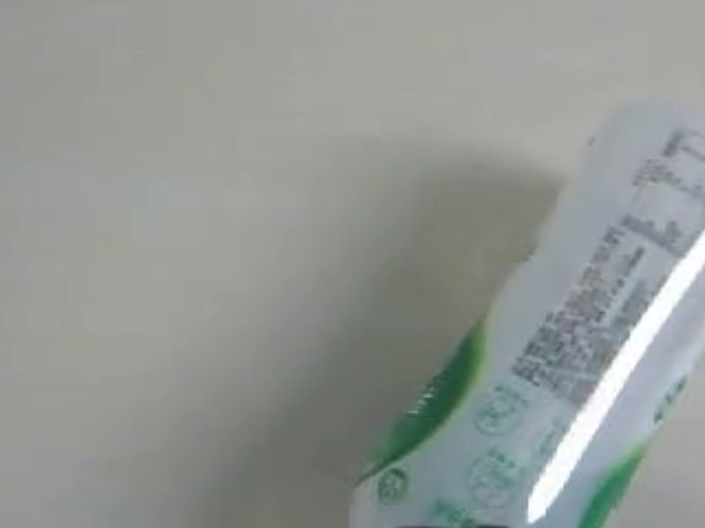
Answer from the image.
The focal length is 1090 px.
distance from the bottle seen at x=608, y=372 to the surface at x=98, y=5 is roughly 233 mm
From where the picture was taken, the bottle seen at x=608, y=372 is about 264 mm away.
Looking at the surface at x=454, y=107 and the surface at x=586, y=513, what sits nearer the lens is the surface at x=586, y=513.
The distance separating the surface at x=454, y=107 and the surface at x=586, y=513 is roughly 153 mm.
The surface at x=202, y=407 sits 340 mm from the camera.
